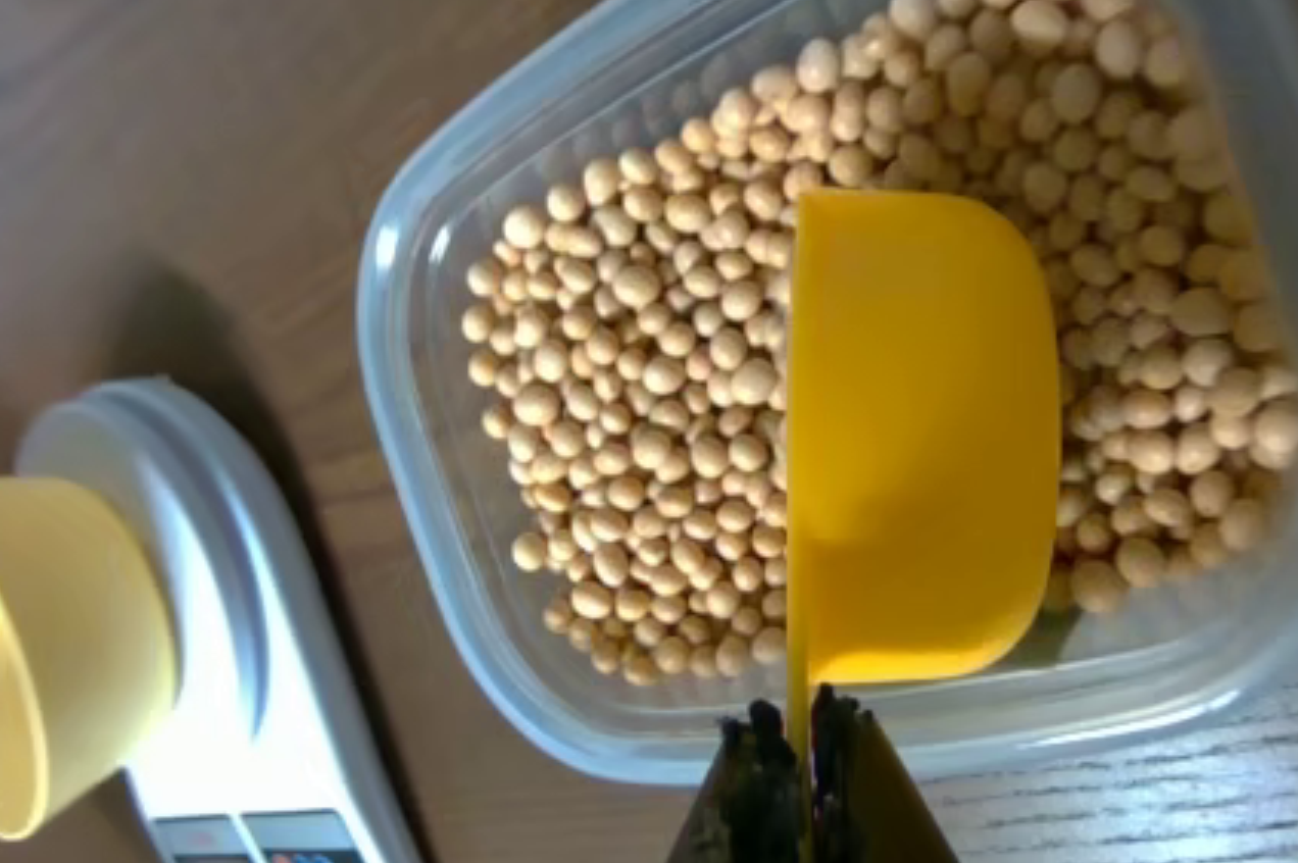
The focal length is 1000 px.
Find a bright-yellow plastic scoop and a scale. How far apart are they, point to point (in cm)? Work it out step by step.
Bright-yellow plastic scoop: pixel (926, 350), depth ≈ 11.0 cm
Scale: pixel (267, 806), depth ≈ 34.6 cm
Offset in the image plane ≈ 23.8 cm
Depth offset = 34.6 - 11.0 = 23.6 cm
Distance = √(offset in the image plane² + depth offset²) = √(23.8² + 23.6²) = 33.5 cm
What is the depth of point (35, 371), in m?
0.423
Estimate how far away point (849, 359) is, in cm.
10.8
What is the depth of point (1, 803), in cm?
32.8
